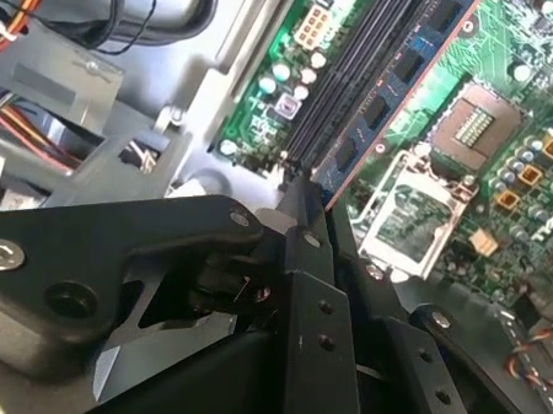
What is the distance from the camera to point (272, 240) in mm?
122

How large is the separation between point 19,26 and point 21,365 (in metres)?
0.182

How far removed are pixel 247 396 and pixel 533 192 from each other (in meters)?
0.266

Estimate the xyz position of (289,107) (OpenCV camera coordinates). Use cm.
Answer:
(0.7, -5.2, 25.9)

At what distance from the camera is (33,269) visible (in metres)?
0.071

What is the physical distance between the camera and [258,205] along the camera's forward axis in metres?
0.302

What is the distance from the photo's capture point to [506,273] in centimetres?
31.1

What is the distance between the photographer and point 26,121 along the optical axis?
0.255 m

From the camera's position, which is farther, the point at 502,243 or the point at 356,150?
the point at 502,243

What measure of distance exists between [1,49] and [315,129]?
148mm

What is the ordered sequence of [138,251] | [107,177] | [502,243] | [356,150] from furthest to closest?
[502,243], [107,177], [356,150], [138,251]

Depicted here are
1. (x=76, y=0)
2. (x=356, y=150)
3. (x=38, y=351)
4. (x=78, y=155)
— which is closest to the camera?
(x=38, y=351)

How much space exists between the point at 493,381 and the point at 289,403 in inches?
2.13

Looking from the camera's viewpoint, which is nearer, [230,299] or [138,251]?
[138,251]

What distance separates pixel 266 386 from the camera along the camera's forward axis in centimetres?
7.6

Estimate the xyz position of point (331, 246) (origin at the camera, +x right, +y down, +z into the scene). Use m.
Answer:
(0.016, 0.011, 0.138)

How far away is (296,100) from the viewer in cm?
25.4

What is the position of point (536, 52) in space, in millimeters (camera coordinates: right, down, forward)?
(134, -80, 247)

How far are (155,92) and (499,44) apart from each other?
185 millimetres

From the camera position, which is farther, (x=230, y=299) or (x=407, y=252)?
(x=407, y=252)

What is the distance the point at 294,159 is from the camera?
0.888ft

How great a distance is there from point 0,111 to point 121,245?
20.3cm

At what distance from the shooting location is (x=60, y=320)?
0.065m
